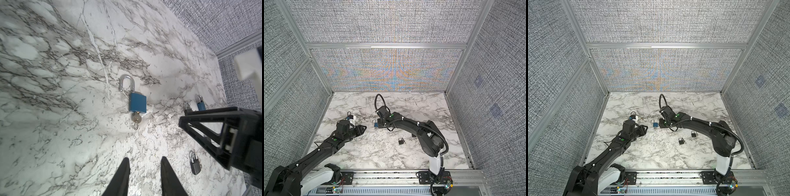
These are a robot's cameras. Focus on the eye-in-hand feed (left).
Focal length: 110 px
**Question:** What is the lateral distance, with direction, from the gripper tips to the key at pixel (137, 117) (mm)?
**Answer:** Left 12 mm.

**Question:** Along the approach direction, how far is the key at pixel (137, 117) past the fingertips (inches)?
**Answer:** 5.0 in.

